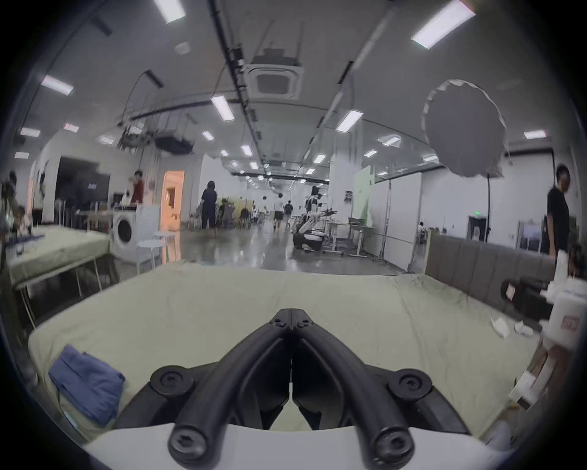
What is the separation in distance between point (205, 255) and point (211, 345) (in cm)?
298.8

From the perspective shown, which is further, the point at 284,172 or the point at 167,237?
the point at 284,172

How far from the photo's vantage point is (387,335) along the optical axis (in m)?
0.476

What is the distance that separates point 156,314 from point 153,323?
5.5 centimetres

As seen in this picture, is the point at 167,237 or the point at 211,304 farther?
the point at 167,237

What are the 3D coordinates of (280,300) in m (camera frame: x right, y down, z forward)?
(-0.057, 0.281, 0.720)

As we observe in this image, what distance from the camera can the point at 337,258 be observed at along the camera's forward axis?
11.958 ft

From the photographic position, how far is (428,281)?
999mm

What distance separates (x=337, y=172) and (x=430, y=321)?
628.9 centimetres

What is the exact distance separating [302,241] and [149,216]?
3.269m

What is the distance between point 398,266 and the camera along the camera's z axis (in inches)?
115.33

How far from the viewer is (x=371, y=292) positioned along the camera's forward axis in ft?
2.811

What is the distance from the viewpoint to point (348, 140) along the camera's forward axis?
233.30 inches

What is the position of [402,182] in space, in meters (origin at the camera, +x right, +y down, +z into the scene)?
(2.144, -1.046, 2.881)

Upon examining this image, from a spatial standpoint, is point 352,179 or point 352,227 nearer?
point 352,227

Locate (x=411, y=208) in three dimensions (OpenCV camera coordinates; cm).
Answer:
(210.2, -48.2, 262.6)

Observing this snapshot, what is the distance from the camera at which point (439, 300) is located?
0.688m

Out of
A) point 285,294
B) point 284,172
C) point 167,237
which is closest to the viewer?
point 285,294

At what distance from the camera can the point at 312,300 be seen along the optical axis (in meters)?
0.746

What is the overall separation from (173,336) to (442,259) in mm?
1609

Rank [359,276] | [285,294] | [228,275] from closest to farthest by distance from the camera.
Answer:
[285,294] < [228,275] < [359,276]

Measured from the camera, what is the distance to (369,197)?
374.3 centimetres

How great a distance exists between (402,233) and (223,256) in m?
3.417
